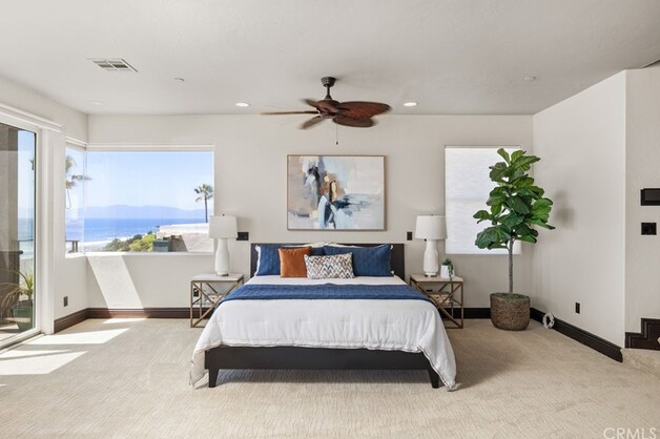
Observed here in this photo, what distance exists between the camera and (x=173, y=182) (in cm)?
540

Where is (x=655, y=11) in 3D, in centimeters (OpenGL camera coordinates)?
(211, 135, -258)

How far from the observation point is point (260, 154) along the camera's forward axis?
526cm

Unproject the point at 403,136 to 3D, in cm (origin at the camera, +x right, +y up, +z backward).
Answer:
(97, 111, -525)

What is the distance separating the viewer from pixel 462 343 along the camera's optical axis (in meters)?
4.16

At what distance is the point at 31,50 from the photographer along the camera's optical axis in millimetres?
3204

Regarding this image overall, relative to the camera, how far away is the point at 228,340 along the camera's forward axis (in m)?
3.08

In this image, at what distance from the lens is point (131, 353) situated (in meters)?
3.85

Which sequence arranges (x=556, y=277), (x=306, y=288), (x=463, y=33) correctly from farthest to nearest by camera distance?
(x=556, y=277)
(x=306, y=288)
(x=463, y=33)

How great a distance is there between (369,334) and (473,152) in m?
3.28

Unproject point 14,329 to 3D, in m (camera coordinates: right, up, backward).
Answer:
(-3.31, -1.15, -4.14)

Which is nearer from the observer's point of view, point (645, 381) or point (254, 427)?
point (254, 427)

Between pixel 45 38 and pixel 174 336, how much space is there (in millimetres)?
3060

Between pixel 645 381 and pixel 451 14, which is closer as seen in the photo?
pixel 451 14

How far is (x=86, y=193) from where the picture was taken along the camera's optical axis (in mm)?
5310

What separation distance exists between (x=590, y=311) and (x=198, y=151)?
5034 mm

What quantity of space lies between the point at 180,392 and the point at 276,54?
277 centimetres

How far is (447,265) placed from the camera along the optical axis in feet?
16.2

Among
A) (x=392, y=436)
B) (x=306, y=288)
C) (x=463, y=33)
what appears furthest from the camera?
(x=306, y=288)

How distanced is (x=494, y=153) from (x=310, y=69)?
2.95 meters

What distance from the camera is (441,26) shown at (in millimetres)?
2793

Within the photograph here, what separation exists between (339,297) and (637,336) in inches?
108
